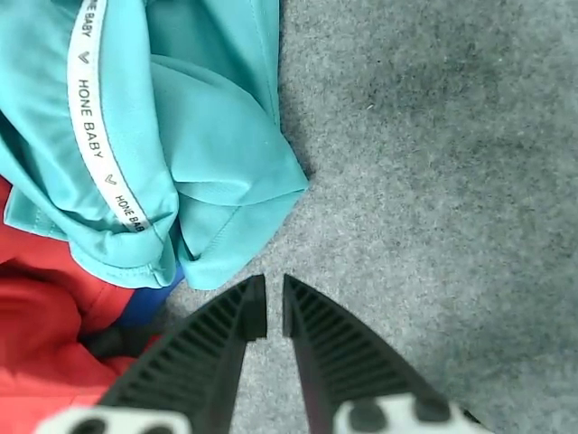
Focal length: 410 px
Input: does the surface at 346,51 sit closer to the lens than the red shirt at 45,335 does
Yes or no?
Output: no
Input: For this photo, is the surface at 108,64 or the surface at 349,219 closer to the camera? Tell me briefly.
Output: The surface at 108,64, I think.
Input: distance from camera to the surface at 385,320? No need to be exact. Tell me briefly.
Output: Approximately 25 cm.
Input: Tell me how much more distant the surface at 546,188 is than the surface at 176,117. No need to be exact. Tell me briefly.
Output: I'd say 6 cm.
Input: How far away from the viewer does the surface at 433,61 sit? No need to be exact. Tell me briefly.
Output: It's roughly 22 cm from the lens.
